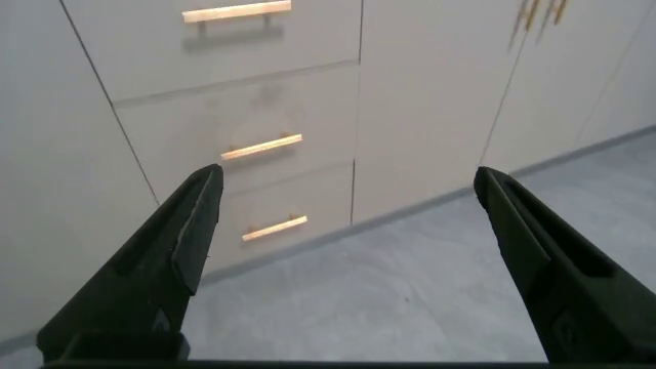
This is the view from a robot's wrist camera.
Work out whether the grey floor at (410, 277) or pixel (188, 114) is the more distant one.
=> The grey floor at (410, 277) is further away.
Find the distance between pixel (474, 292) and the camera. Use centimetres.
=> The depth is 89.7 centimetres.
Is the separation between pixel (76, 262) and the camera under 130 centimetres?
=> Yes
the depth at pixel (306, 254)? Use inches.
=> Looks like 36.3 inches.
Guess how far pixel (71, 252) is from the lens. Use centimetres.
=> About 60.3 centimetres from the camera.
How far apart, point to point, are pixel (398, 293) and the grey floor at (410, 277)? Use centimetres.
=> Estimated: 6.4 centimetres.
